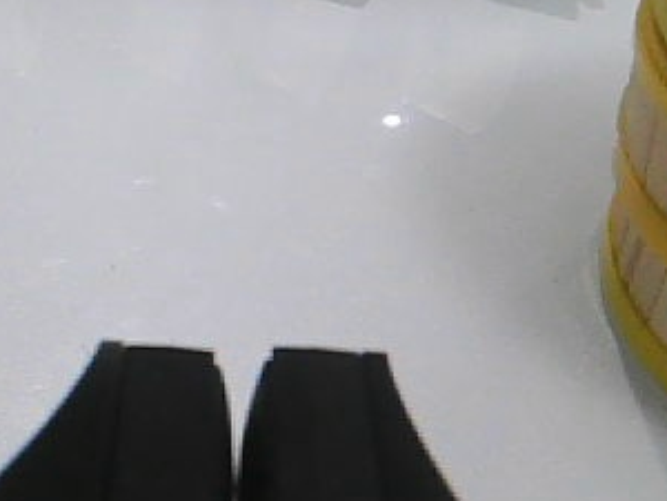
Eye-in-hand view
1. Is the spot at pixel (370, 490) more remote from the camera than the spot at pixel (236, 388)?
nope
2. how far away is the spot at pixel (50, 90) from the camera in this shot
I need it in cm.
53.6
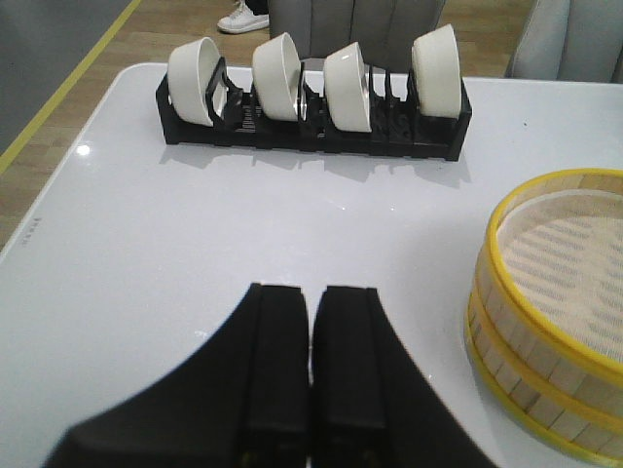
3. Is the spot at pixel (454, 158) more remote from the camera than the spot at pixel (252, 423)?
yep
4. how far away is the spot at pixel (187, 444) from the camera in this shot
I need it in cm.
6.4
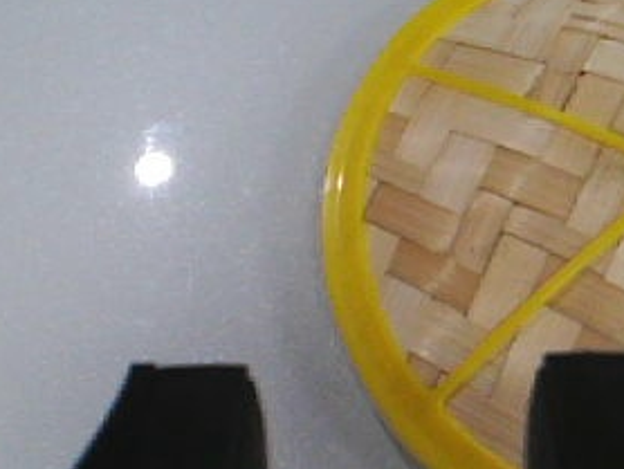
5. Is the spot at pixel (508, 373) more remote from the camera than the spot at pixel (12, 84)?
nope
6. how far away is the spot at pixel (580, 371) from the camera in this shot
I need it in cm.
11.1
